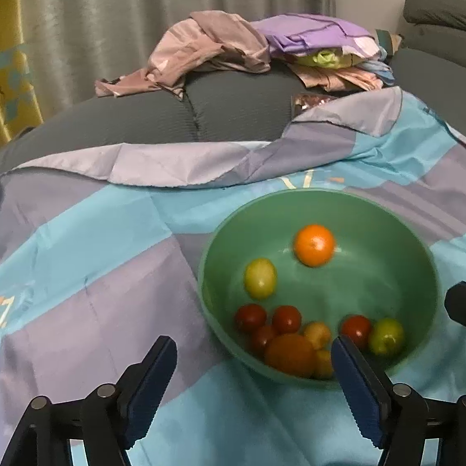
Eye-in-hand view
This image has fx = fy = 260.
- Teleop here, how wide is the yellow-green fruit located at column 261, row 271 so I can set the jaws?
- 1.3in
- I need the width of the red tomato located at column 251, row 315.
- 1.2in
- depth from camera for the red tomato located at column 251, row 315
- 9.2in
